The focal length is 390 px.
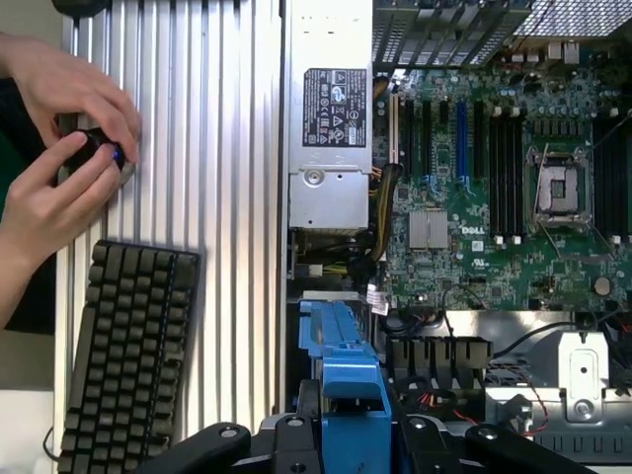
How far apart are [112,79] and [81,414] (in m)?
0.397

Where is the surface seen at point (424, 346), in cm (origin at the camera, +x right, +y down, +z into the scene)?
(10.4, 10.0, 37.0)

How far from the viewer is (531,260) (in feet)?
1.457

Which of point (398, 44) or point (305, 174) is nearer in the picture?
point (305, 174)

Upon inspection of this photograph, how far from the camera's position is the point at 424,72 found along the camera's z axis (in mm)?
452

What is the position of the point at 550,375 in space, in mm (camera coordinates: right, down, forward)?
(228, 130, 373)

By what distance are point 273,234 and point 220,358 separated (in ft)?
0.534

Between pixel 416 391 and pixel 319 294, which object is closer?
pixel 319 294

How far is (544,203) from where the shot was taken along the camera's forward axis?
443 mm

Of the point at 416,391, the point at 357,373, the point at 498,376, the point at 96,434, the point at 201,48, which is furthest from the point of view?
the point at 201,48

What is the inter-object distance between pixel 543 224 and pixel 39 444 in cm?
72.6

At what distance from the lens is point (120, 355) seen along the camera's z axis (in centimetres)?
43.1

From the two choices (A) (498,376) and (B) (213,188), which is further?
(B) (213,188)

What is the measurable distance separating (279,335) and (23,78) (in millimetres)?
393

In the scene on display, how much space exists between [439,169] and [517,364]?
0.792 feet

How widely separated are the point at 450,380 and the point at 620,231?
0.270 m

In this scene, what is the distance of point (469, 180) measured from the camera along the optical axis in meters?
0.445

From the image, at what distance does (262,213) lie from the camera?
472 millimetres

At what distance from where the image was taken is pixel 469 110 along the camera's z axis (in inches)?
17.69

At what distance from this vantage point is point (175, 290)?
1.425 ft

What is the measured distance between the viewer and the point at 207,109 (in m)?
0.475

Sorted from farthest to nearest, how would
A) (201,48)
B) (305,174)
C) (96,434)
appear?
(201,48)
(96,434)
(305,174)

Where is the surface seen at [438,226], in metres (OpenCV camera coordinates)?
(0.138, -0.017, 0.435)
